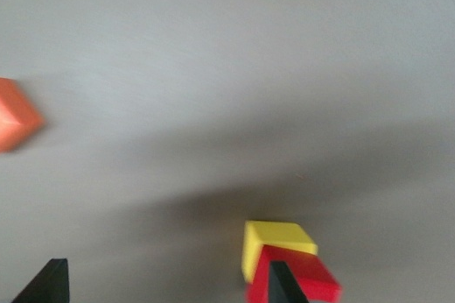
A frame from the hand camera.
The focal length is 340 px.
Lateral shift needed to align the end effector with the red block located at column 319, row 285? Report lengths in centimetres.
Looks like 10.2 cm to the right.

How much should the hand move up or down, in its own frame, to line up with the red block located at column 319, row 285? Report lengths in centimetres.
Roughly 4.8 cm down.

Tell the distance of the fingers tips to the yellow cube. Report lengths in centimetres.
About 16.6 cm.

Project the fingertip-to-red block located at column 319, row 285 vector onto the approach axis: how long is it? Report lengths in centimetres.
It's 7.3 cm.

